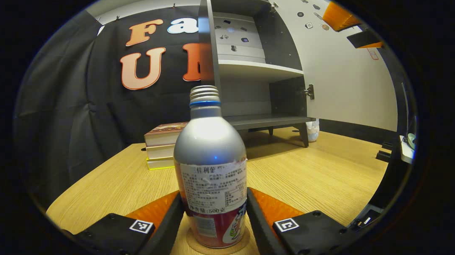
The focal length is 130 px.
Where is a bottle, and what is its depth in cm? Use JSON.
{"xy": [209, 155], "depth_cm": 9.0}
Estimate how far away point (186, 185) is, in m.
0.096
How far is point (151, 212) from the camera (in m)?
0.085
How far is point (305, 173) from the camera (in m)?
0.279
